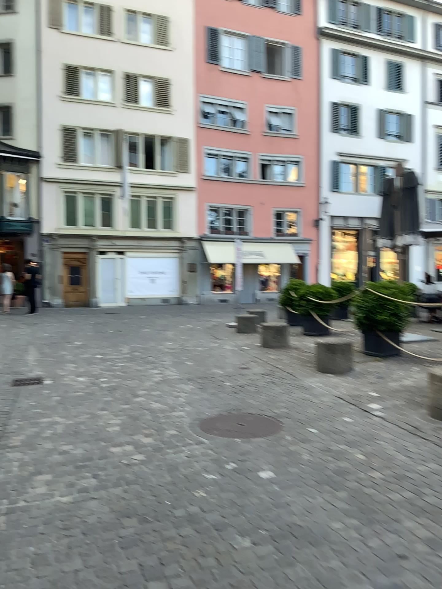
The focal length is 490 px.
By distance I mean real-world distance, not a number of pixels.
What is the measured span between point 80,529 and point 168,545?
0.51m

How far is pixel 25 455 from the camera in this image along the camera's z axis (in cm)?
380

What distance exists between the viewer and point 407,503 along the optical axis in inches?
111

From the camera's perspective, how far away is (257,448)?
12.4ft

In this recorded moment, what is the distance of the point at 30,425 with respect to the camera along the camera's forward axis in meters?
4.53

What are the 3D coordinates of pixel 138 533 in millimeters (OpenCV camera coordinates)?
(-424, 1272, 2547)

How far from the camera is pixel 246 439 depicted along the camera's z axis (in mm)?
3906

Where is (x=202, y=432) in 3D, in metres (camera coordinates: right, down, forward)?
(-0.15, 1.20, 4.09)

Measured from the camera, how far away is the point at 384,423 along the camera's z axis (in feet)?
14.7

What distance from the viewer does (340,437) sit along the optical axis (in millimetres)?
4074

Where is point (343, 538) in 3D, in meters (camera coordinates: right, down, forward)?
(0.61, 1.24, 2.44)

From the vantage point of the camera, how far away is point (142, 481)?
319 centimetres

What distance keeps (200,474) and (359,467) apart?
110cm

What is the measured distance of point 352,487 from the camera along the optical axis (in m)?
3.05
